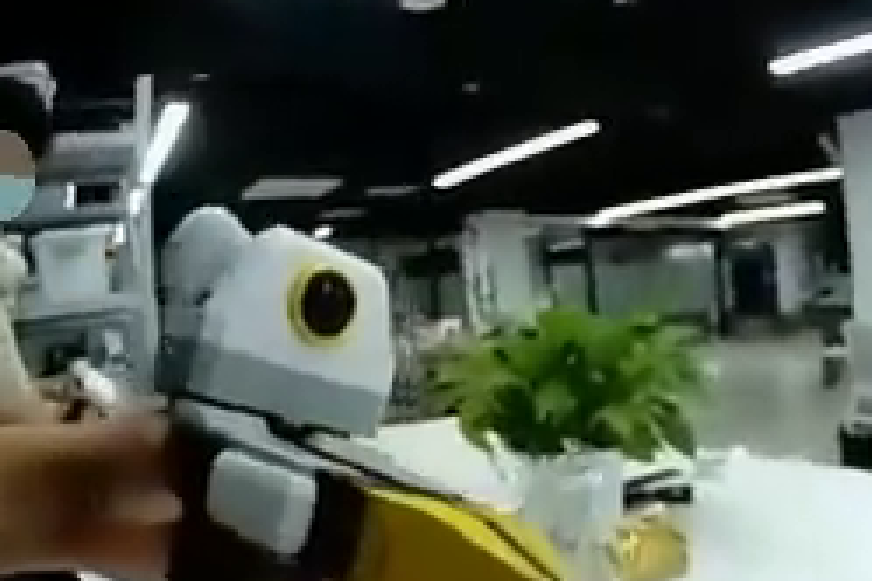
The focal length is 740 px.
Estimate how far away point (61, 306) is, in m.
2.177
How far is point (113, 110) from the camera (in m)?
3.605
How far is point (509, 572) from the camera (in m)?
0.154
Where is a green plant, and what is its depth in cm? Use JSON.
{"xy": [562, 383], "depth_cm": 92.7}
